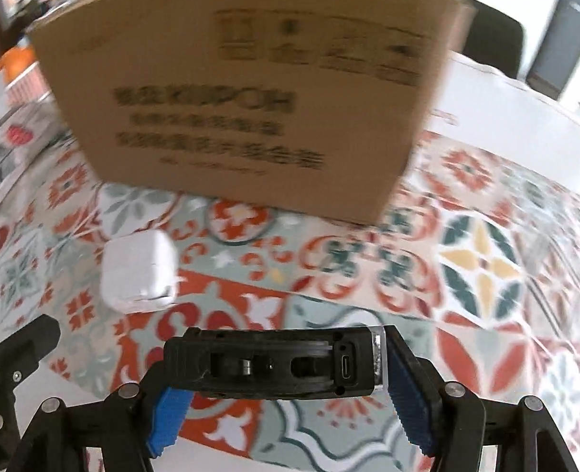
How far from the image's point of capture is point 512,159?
24.7 cm

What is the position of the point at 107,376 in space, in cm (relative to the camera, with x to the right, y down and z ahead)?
(-11.2, 8.4, 14.0)

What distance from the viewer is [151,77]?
0.119 metres

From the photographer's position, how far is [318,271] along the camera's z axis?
17.8cm

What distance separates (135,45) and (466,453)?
189 millimetres

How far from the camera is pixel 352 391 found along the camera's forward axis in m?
0.081

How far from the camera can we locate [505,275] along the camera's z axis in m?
0.177

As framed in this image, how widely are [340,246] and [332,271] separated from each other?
0.72 inches

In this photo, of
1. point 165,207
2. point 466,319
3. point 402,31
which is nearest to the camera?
point 402,31

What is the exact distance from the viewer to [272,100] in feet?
0.407

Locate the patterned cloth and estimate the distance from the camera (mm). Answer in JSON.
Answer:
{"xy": [482, 269], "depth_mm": 180}

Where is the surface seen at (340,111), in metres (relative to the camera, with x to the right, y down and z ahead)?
(0.022, -0.056, 0.122)

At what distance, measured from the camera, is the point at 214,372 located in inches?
3.21

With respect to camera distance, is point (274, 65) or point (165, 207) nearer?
point (274, 65)

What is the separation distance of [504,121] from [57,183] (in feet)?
1.710

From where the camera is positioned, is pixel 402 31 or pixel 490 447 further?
pixel 490 447

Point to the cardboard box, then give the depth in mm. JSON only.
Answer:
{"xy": [248, 116], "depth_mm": 135}

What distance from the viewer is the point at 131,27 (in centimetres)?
9.3

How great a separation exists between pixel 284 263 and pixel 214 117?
94mm
